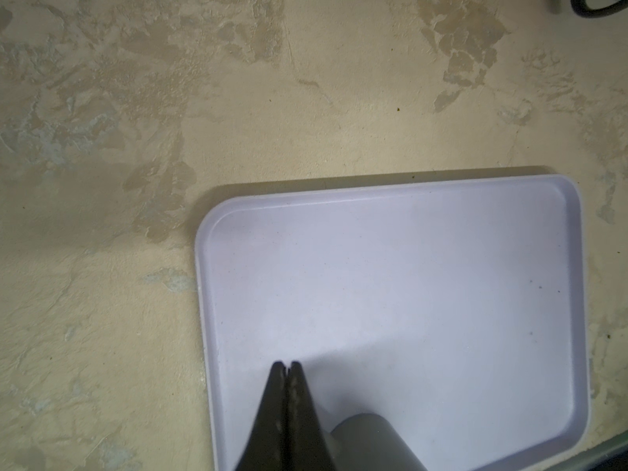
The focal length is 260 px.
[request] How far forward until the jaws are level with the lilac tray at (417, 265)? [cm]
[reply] Still 13.4 cm.
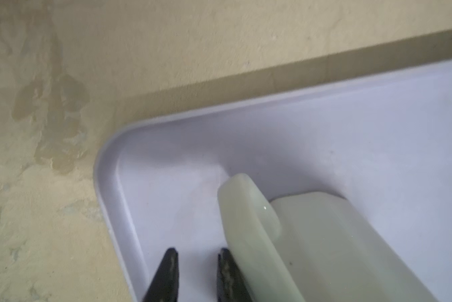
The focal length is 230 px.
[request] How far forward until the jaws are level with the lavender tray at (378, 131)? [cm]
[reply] Still 4.7 cm.
